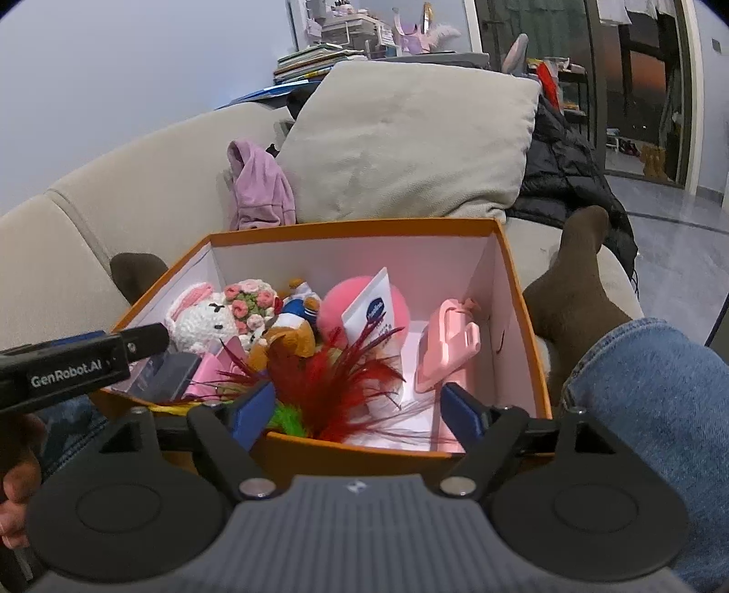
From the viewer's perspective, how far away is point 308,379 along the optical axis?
0.670 feet

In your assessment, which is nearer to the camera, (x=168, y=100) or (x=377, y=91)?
(x=377, y=91)

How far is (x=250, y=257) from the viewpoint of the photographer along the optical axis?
13.35 inches

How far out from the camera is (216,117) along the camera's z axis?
23.18 inches

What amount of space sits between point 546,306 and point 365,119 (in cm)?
41.3

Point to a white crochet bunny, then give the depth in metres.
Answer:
[204,322], 0.272 metres

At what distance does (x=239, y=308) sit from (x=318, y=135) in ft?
1.247

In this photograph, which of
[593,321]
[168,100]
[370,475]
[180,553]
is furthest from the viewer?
[168,100]

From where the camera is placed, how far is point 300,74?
97.8 centimetres

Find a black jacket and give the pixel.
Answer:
(565, 174)

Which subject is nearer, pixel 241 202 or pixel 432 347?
pixel 432 347

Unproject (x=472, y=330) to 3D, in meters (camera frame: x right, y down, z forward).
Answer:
(0.080, 0.016, 0.246)

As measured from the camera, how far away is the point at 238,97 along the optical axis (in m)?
0.865

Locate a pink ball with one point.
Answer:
(334, 306)

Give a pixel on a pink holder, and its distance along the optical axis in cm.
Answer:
(449, 349), 26.2 cm

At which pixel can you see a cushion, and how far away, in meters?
(410, 137), 0.475 meters

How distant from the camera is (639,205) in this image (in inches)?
58.59

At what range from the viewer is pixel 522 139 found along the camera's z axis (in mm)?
456

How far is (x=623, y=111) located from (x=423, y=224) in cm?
368.5

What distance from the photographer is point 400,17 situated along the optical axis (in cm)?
145.8

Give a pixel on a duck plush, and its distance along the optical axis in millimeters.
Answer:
(293, 326), 278 millimeters

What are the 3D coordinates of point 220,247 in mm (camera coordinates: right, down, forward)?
(-157, -67, 338)

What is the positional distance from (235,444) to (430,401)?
0.716 feet
